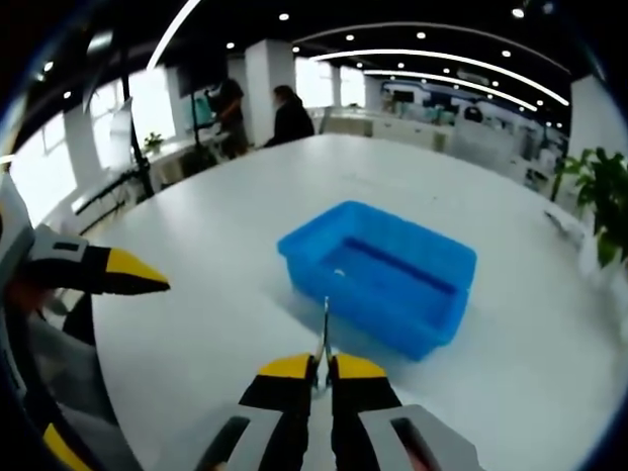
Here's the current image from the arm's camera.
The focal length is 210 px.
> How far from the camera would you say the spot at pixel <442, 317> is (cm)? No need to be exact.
17 cm
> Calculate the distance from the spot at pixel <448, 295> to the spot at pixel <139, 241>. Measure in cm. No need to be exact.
52 cm
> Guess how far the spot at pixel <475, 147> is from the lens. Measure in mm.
1052 mm
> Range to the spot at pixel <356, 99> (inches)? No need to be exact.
180 in
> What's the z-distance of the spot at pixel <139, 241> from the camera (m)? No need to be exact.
0.32 m
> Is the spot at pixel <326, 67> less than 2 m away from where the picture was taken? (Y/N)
N
